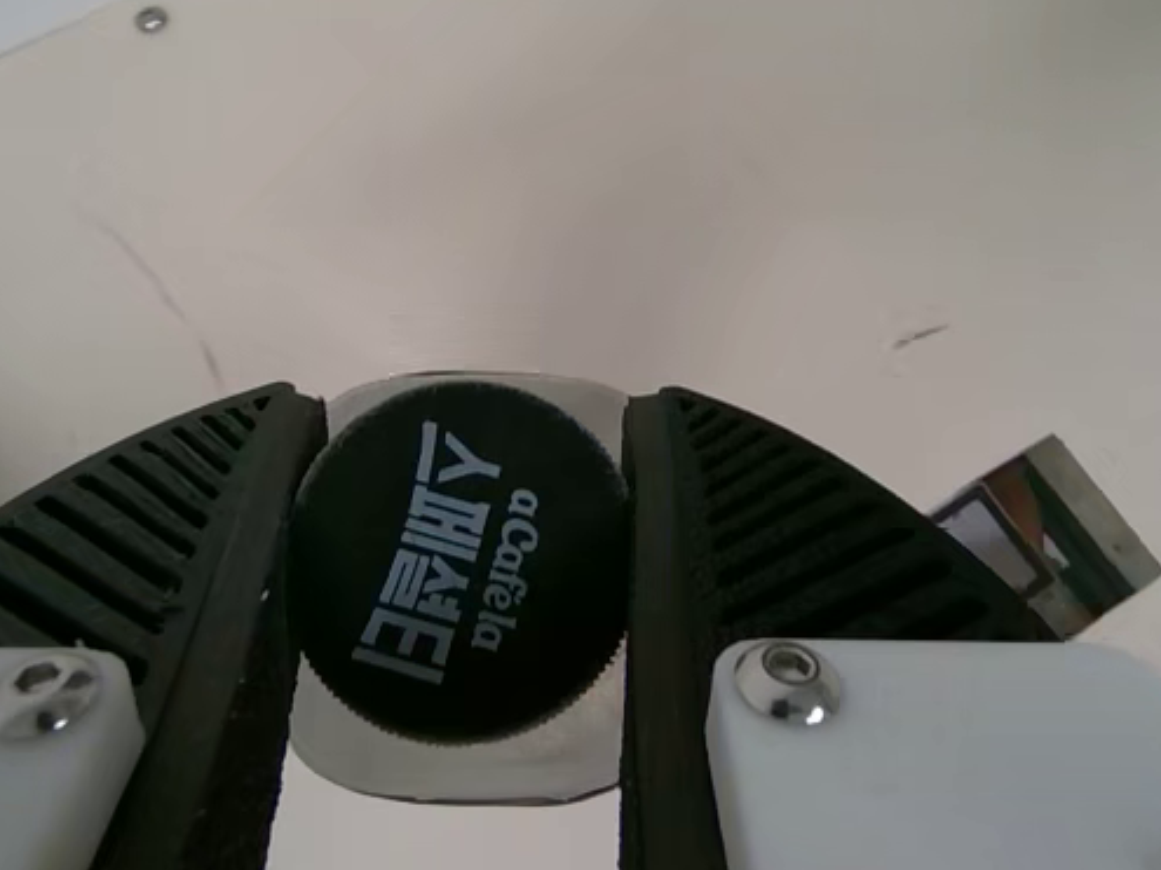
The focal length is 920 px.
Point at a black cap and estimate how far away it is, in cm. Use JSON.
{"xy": [458, 528], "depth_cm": 9.8}
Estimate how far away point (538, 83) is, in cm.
39.8
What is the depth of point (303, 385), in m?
0.349
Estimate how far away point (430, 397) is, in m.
0.103
